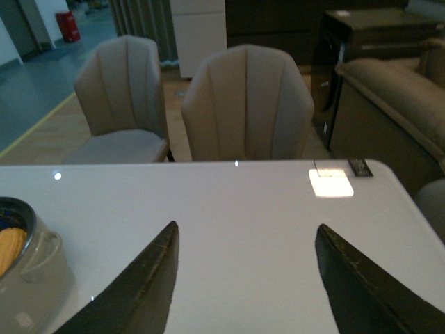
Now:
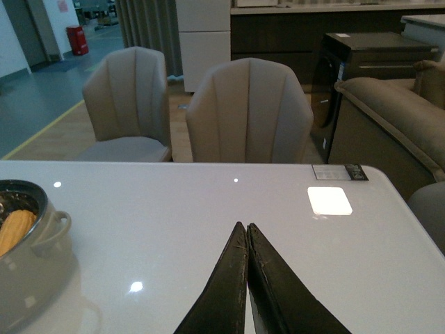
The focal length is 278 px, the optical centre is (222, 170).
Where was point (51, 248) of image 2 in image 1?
[42, 271]
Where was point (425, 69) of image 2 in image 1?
[431, 49]
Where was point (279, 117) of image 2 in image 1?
[279, 107]
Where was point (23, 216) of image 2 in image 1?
[13, 235]
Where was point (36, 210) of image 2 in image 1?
[26, 228]
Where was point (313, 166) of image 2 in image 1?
[315, 162]
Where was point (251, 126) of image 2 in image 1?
[250, 118]
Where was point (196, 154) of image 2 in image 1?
[194, 149]
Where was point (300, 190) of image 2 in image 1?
[303, 188]
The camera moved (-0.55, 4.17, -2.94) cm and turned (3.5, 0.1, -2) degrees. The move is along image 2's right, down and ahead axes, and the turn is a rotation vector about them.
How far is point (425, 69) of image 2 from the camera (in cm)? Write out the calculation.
Match in image 1: (431, 49)
Lens distortion: small
Without the rotation = (431, 49) rotated by (-3.5, -0.1, 2) degrees = (429, 76)
Disparity in y = 76 − 69 = 7 px, too small to triangulate
Depth ≈ 144.4 cm
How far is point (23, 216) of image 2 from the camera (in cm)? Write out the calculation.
Match in image 1: (13, 235)
Lens distortion: small
Without the rotation = (13, 235) rotated by (-3.5, -0.1, 2) degrees = (6, 246)
Disparity in y = 246 − 216 = 30 px
Pixels from centre = 246 − 170 = 76 px
Depth = (focal length × move down − pixels from centre × move ahead) ÷ disparity = (278 × 4.17 − 76 × (-2.94)) ÷ 30 = (1159.26 − (-223.44)) ÷ 30 = 1382.7 ÷ 30 = 46.1 cm
